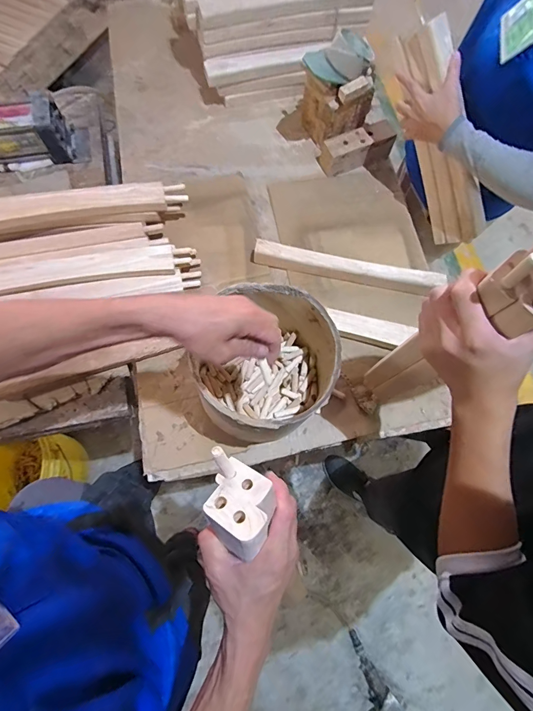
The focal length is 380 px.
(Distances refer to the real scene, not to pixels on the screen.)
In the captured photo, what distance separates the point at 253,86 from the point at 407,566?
1.45 metres

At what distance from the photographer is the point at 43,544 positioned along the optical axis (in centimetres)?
34.5

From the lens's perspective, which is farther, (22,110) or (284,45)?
(284,45)

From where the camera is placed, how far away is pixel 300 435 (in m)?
0.67

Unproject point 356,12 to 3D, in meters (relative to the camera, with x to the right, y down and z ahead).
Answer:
(0.192, -0.731, 0.805)

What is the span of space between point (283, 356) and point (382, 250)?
345mm

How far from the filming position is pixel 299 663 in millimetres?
1204

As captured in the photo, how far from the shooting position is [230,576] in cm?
34.9

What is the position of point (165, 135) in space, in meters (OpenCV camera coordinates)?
(-0.231, -0.504, 0.866)

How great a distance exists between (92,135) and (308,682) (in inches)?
64.68

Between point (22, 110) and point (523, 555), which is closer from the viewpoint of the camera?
point (523, 555)

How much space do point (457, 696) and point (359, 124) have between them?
163.9cm

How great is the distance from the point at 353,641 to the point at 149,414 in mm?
1093

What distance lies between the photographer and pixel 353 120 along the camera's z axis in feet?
2.63

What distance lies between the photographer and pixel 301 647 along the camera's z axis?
3.976 ft

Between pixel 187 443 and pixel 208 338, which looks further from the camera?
pixel 187 443

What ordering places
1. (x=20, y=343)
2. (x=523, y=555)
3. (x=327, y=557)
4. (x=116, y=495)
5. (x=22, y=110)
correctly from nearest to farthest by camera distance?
(x=20, y=343) → (x=523, y=555) → (x=116, y=495) → (x=22, y=110) → (x=327, y=557)

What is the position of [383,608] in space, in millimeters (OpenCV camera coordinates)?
(384, 828, 1238)

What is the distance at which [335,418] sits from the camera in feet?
2.23

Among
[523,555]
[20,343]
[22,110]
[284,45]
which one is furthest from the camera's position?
[284,45]

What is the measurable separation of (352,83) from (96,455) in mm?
1348

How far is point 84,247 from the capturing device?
2.291 ft

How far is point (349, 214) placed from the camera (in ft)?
2.61
